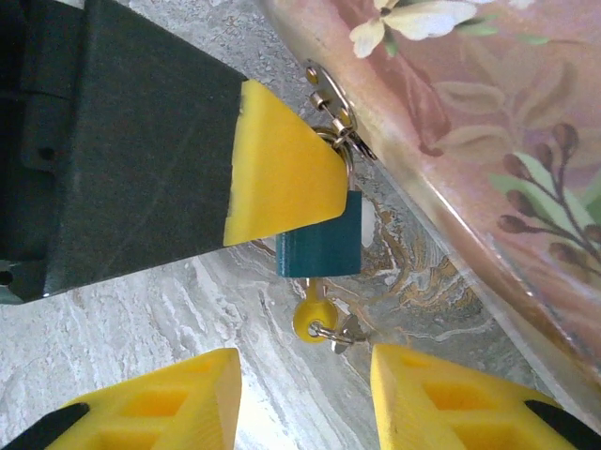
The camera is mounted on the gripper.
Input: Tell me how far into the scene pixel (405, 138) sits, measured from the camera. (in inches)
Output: Looks like 2.8 inches.
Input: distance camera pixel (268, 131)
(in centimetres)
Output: 7.8 centimetres from the camera.
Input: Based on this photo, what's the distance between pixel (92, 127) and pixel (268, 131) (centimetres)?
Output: Roughly 3.4 centimetres in a straight line.
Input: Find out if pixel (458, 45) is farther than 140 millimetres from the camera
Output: No.
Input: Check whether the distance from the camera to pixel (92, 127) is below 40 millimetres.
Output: No.
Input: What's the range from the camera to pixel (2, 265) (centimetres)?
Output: I'd estimate 7.1 centimetres.
